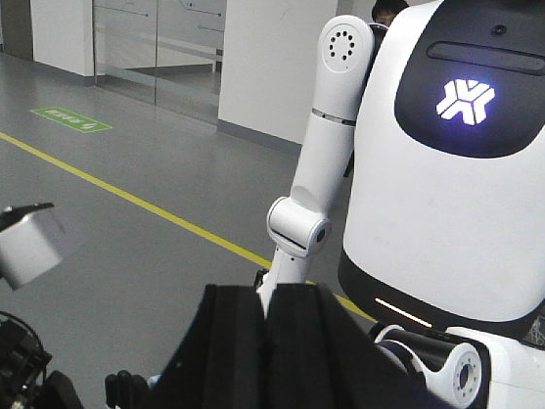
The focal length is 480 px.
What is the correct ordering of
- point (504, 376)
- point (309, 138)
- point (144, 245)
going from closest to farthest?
point (504, 376)
point (309, 138)
point (144, 245)

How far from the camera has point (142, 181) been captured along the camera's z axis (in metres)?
3.151

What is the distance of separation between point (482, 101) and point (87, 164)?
316.9 cm

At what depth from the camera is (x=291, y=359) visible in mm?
91

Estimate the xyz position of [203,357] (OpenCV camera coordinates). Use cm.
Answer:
(-1.3, 2.9, 9.2)

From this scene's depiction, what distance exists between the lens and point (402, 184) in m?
0.592

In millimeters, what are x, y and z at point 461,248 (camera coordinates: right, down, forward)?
(219, 50, 569)

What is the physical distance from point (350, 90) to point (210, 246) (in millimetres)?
1824

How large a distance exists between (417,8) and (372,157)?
0.203 meters

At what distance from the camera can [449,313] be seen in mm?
596

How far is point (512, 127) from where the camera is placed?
0.513 meters

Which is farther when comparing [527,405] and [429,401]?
[527,405]

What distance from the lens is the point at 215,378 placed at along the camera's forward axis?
0.283 feet

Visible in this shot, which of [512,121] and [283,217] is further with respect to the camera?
[283,217]

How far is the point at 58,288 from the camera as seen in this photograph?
6.547ft

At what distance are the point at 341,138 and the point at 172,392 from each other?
0.701 meters

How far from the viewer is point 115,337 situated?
5.799 feet

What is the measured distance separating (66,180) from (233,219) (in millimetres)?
1119

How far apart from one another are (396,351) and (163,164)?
3241mm

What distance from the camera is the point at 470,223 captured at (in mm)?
557

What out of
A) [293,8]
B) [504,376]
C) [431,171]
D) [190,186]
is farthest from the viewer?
[293,8]

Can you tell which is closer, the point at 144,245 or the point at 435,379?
the point at 435,379

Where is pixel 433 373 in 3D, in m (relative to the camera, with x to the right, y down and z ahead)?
(0.124, 0.129, 0.380)
